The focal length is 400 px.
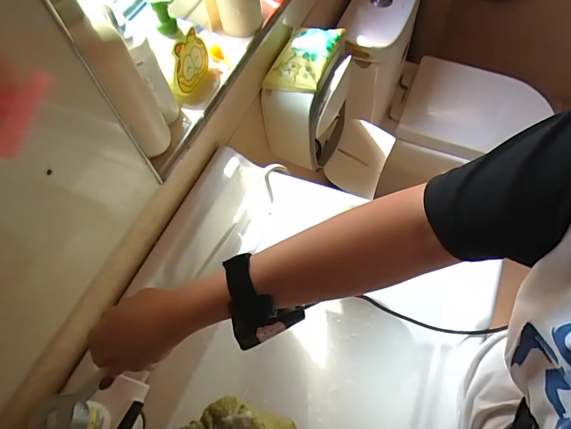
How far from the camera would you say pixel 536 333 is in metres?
0.287

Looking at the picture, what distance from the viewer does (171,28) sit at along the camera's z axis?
54.4 cm

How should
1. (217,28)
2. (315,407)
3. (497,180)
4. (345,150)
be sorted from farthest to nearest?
1. (345,150)
2. (217,28)
3. (315,407)
4. (497,180)

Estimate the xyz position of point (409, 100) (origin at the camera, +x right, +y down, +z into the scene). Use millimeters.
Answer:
(379, -347, 1181)

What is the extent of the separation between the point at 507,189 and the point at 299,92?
1.704 feet

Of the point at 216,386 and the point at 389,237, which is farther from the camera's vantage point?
the point at 216,386

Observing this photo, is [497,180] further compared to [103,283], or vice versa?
[103,283]

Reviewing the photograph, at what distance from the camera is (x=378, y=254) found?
31.9cm

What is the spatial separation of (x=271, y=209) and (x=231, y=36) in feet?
0.967

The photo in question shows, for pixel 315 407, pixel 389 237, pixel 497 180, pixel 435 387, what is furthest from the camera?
pixel 315 407

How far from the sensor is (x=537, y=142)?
0.239 meters

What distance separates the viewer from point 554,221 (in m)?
0.240

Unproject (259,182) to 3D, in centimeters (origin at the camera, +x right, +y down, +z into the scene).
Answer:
(-3.9, -5.3, 65.7)

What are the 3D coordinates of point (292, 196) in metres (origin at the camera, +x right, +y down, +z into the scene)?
(0.014, -0.029, 0.650)

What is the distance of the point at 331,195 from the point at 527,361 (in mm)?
371

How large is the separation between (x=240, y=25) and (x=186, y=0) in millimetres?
87

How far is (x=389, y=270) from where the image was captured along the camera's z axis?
325mm

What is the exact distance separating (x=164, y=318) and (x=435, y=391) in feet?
1.176

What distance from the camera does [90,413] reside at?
430mm

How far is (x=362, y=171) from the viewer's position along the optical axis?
93.2cm

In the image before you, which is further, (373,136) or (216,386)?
(373,136)

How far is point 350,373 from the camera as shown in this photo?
62.4 cm

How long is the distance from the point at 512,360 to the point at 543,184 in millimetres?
161
